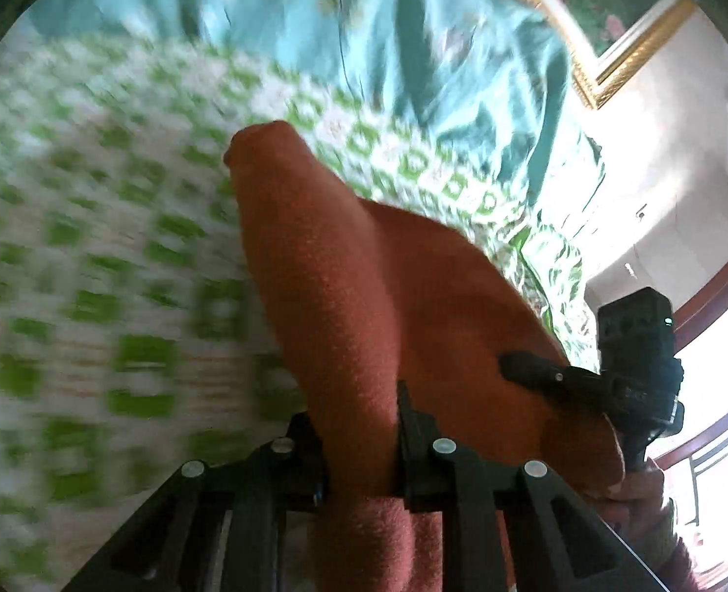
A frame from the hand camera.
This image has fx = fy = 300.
<question>Which of the small garment near [350, 295] and the surface at [492, 85] is the camera farther from?</question>
<answer>The surface at [492, 85].</answer>
<question>I want to know how far the surface at [565, 92] is from the camera.</question>
<answer>357 millimetres.</answer>
<question>What distance separates the surface at [464, 455] from the camera?</question>
<answer>72 millimetres.</answer>
<question>How far is it from the small garment near [350, 295] over to the surface at [565, 92]?</question>
<answer>576 millimetres.</answer>
